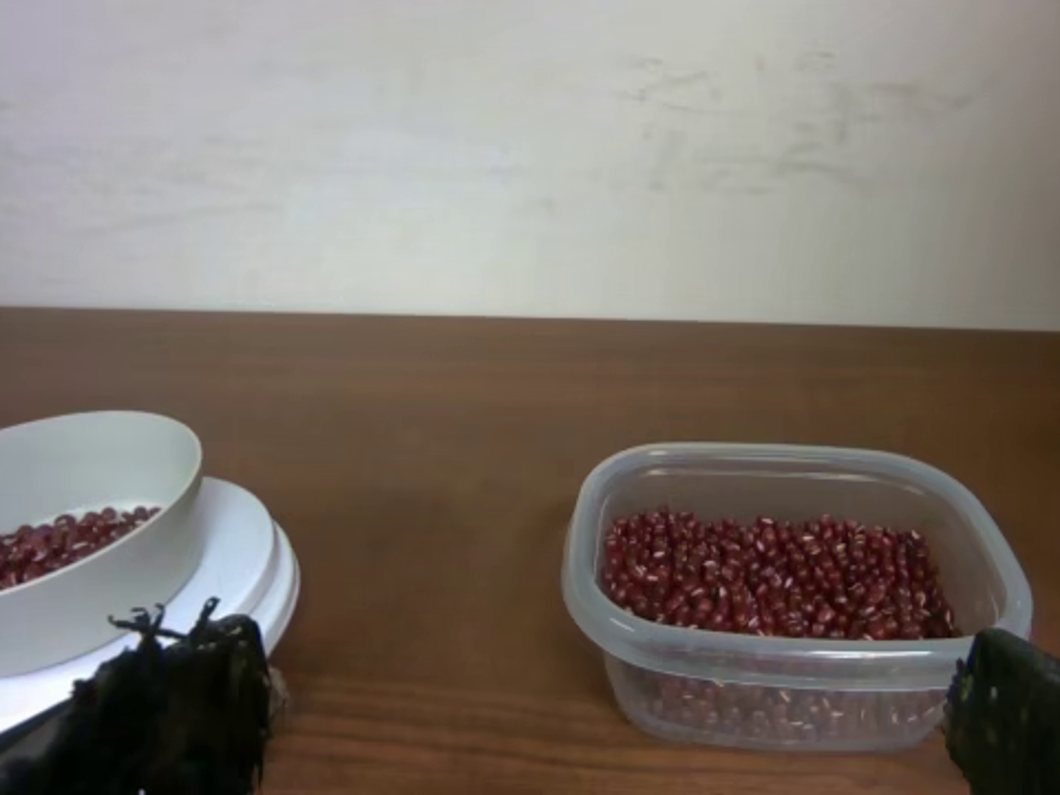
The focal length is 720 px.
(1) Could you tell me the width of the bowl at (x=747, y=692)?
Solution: 15.7 centimeters
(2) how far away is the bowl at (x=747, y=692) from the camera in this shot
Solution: 23.7 centimeters
